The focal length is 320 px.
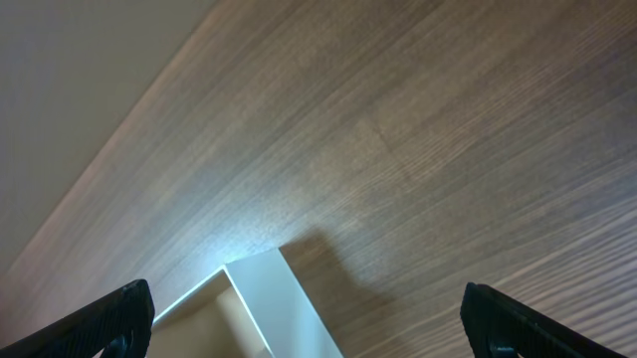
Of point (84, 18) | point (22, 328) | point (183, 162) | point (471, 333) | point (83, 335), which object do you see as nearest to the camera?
point (83, 335)

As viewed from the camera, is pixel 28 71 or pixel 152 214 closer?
pixel 28 71

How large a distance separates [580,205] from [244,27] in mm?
442

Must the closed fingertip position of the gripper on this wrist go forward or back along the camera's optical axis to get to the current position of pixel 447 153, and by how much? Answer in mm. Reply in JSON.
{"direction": "forward", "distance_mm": 237}

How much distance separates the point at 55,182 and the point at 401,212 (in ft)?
2.075

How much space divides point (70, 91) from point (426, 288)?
549 mm

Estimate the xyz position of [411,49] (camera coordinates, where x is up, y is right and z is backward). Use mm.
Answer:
(141, 105, -351)

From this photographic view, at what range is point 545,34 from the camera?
0.977ft

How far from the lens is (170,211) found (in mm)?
504

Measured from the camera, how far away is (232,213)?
0.451 m

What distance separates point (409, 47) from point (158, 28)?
1.161 feet

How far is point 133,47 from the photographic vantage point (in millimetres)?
463

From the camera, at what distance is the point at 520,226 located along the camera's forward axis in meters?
0.303

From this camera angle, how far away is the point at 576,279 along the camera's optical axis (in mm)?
283

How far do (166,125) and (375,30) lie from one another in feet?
1.148

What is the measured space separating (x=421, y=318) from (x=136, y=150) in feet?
1.646

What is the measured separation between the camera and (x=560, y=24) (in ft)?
0.961

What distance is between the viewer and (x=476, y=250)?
0.318m

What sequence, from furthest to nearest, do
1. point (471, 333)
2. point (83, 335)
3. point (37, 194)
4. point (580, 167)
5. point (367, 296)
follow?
point (37, 194) → point (367, 296) → point (580, 167) → point (471, 333) → point (83, 335)

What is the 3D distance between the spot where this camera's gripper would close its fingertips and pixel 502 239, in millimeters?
281

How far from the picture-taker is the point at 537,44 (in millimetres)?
300

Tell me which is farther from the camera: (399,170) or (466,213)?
(399,170)

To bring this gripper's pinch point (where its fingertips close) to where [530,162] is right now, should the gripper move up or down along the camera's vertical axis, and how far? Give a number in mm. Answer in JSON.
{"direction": "up", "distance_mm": 49}

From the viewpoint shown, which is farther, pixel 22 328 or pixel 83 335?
pixel 22 328

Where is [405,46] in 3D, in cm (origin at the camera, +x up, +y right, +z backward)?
(14.5, 9.9, -35.3)

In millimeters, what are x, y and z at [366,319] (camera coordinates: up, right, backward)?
(-160, 58, -364)

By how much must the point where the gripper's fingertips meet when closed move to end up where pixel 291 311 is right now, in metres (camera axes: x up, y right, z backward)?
(-0.113, -0.027, -0.261)
